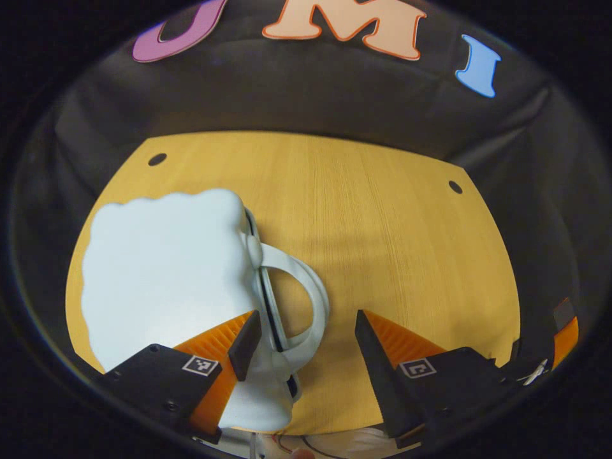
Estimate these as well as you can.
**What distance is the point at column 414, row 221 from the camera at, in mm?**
396 millimeters

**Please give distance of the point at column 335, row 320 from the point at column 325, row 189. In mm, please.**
284 millimeters

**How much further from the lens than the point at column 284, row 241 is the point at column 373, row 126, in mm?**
140 millimeters

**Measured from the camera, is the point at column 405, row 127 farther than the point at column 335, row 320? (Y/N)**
Y

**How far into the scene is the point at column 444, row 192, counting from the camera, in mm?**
475 millimeters

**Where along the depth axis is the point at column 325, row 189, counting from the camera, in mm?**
411 millimeters

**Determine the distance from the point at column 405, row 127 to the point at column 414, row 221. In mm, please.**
309 millimeters

